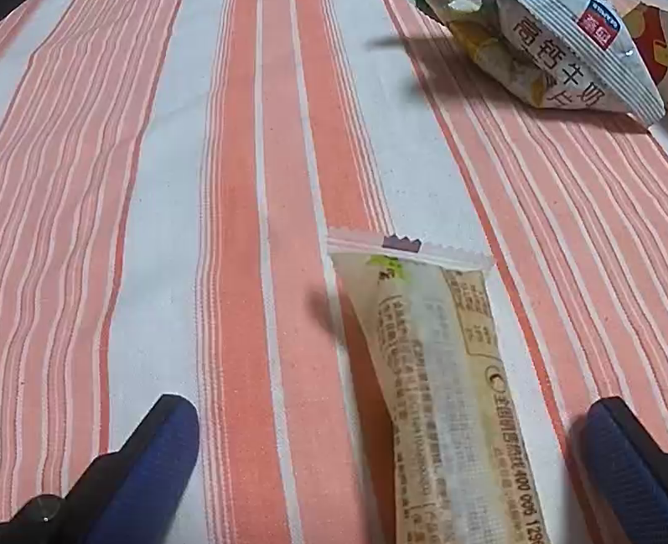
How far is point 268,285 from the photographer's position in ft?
0.473

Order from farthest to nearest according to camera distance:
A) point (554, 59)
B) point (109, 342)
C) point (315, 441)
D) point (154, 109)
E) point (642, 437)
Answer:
point (154, 109) > point (554, 59) > point (109, 342) > point (315, 441) > point (642, 437)

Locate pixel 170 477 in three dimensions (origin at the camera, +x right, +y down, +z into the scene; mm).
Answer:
(-36, 44, 102)

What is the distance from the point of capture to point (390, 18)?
0.228m

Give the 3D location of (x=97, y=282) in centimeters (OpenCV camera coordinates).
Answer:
(-7.5, 0.4, 15.0)

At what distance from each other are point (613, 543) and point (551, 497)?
20 mm

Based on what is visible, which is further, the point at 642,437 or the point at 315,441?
the point at 315,441

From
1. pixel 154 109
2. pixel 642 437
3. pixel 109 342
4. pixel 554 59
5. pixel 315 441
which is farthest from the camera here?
pixel 154 109

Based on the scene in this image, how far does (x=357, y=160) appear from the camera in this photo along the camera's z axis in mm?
170

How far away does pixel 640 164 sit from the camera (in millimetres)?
160

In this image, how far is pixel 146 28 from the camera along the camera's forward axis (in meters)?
0.245

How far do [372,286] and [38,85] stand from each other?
223mm

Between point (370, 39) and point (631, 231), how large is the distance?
0.468 ft

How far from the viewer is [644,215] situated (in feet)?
0.481

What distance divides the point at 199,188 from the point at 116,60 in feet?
0.386

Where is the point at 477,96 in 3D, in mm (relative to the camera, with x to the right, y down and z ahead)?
(55, -69, 187)

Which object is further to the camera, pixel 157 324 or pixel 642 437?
pixel 157 324

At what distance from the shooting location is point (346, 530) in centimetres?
10.4

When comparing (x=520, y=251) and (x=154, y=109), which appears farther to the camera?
(x=154, y=109)

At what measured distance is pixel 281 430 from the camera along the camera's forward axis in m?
0.120

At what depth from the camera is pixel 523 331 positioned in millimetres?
128

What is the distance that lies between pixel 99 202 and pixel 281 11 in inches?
5.56

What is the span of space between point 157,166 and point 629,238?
16.4 cm
